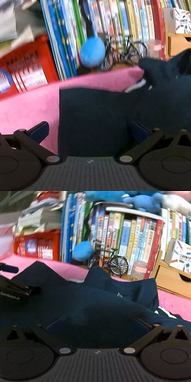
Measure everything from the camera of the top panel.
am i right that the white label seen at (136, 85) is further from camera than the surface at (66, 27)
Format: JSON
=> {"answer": false}
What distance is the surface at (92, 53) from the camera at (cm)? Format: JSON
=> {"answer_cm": 28.5}
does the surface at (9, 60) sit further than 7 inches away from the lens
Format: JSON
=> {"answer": true}
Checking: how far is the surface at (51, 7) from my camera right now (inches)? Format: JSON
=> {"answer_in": 9.2}
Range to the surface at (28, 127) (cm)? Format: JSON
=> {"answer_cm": 19.3}
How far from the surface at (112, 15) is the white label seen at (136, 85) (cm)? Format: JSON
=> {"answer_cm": 22.9}
